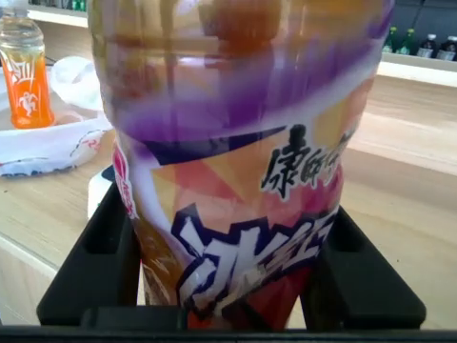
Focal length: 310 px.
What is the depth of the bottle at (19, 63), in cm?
45.4
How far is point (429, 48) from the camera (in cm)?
156.1
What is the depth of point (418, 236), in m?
0.395
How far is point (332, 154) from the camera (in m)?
0.068
